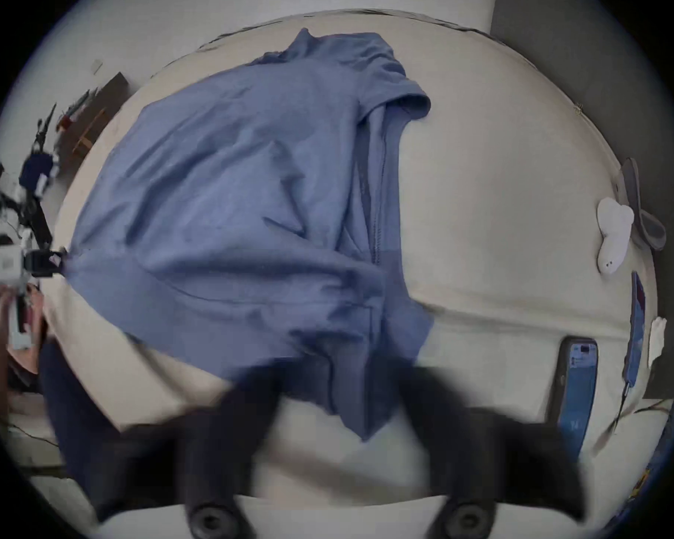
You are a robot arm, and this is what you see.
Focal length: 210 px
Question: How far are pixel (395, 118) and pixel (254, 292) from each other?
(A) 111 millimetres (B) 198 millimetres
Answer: B

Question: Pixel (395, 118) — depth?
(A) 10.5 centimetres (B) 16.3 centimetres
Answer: B

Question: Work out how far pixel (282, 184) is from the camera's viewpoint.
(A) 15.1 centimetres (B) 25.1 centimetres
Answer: A

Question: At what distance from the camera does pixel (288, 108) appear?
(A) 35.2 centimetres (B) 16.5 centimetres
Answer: B

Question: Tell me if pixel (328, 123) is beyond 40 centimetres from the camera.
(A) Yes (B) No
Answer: B

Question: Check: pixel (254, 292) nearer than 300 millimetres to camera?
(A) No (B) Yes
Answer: B

